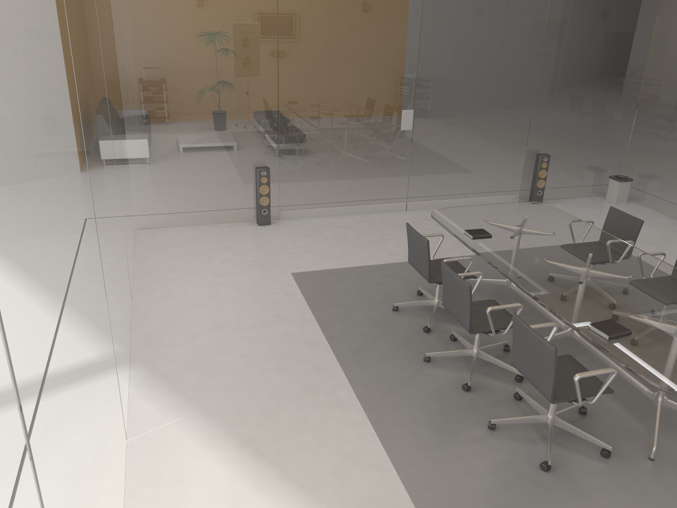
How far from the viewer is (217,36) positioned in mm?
6319

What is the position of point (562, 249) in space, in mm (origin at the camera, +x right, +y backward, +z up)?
(1828, -4775, 35)

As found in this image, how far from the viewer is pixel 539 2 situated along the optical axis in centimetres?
723

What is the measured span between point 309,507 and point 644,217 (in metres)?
6.58

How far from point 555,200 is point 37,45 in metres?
7.74

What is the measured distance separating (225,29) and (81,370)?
504cm

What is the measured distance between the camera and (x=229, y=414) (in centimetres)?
387

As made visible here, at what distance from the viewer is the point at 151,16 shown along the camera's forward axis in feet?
19.9

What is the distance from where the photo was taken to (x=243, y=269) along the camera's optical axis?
5.95 m

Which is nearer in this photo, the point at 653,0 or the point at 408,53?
the point at 408,53

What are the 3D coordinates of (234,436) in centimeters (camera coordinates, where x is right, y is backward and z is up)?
(-65, -368, -114)

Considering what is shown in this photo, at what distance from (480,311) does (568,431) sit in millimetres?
1015

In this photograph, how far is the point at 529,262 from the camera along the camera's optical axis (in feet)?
14.8

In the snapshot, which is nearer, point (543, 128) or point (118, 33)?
point (118, 33)

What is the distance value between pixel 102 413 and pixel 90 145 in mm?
1397

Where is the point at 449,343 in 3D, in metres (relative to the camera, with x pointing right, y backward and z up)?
(0.90, -4.76, -0.73)

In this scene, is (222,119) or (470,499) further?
(222,119)

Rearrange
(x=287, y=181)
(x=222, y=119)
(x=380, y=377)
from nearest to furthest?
1. (x=380, y=377)
2. (x=222, y=119)
3. (x=287, y=181)

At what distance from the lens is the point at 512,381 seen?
430 centimetres

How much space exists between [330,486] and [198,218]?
442 cm

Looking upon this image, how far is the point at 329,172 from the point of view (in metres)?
7.29

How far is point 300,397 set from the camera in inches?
160

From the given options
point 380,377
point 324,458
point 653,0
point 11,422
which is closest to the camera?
point 11,422
